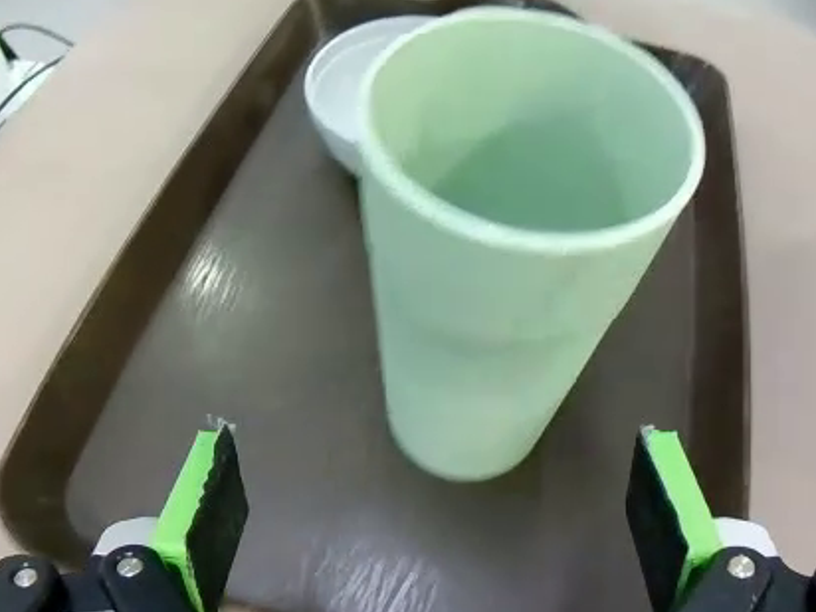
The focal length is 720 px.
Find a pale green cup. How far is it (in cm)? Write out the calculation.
Pixel: (533, 149)
Opposite edges: (382, 373), (596, 28)
Size in the image = sqrt((596 - 382)^2 + (373 - 28)^2) = 406 px
Real size: about 13.1 cm
Distance from the camera = focal length * real size / size in the image = 720 * 13.1 / 406 = 23.2 cm
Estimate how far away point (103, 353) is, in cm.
29.3
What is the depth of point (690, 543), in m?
0.098
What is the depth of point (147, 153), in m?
0.399
